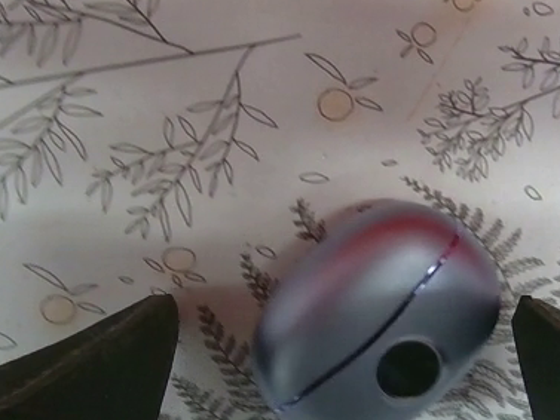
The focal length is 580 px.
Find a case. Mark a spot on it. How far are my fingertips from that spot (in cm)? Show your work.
Where the fingertips would meet: at (345, 311), depth ≈ 14.9 cm
Case: at (378, 324), depth ≈ 12.8 cm
Forward = object depth - fingertip depth = 12.8 - 14.9 = -2.1 cm
Right of the fingertips ≈ 0.7 cm
Down from the fingertips ≈ 0.0 cm
Straight-line distance = √(forward² + right² + down²) = √((-2.1)² + 0.7² + 0.0²) = 2.2 cm
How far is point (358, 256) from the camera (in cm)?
12.9
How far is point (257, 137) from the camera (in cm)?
14.5
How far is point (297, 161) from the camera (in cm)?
14.7
